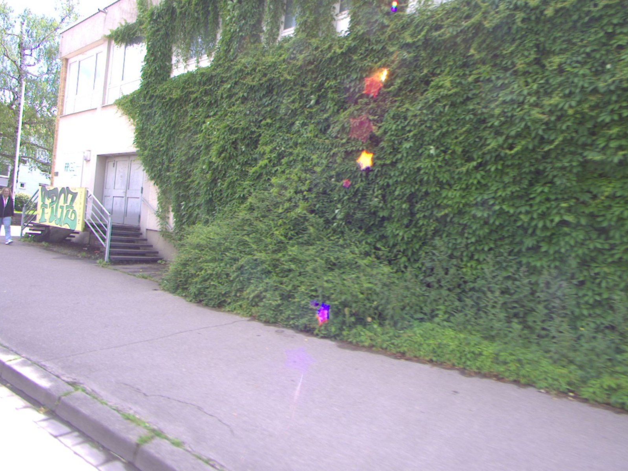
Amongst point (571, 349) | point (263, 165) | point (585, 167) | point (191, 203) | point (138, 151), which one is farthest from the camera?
point (138, 151)

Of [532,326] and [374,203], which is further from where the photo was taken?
[374,203]

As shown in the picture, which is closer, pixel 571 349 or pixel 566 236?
pixel 571 349

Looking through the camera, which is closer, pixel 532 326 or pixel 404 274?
pixel 532 326

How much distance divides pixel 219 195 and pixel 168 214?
3.00 meters

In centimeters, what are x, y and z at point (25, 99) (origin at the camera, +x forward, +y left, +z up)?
(2481, 1777, 804)

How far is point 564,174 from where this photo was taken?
15.4ft

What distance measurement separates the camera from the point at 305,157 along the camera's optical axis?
729cm

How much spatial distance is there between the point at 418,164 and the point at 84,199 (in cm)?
919

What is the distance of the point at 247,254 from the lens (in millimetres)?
6767

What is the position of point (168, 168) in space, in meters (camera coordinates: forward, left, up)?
(10.92, 4.01, 1.78)

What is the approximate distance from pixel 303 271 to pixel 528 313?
313cm

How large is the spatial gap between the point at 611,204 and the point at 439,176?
2135 mm

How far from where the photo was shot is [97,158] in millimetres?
14143

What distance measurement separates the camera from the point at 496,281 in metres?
5.11

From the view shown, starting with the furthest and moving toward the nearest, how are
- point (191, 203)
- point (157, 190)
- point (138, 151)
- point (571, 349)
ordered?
1. point (138, 151)
2. point (157, 190)
3. point (191, 203)
4. point (571, 349)

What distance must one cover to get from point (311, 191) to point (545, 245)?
399cm

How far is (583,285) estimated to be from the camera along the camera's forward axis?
188 inches

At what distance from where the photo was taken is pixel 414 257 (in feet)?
19.5

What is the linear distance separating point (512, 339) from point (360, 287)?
2.05m

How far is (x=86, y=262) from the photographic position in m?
10.2

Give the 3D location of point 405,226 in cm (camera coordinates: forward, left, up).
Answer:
(608, -145, 13)

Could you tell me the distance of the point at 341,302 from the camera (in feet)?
16.9
